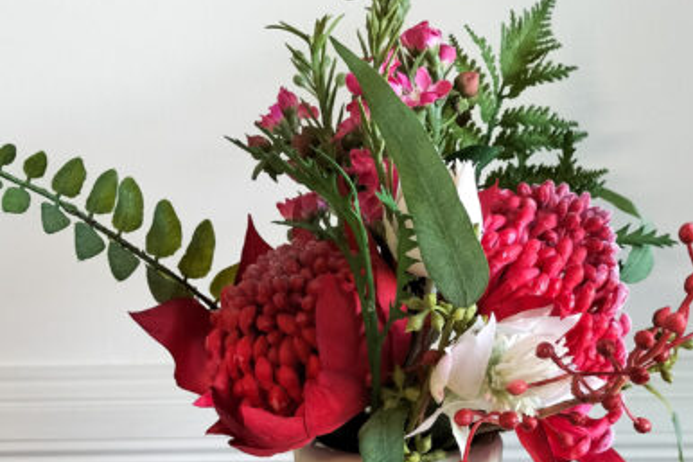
The image puts the pink berry sprig at <641, 349> at a depth of 778 mm.
The camera sees the red waratah flower at <570, 283> at a depth of 795 mm.
Along its longest axis, the green eucalyptus leaf at <426, 191> measures 132 mm.
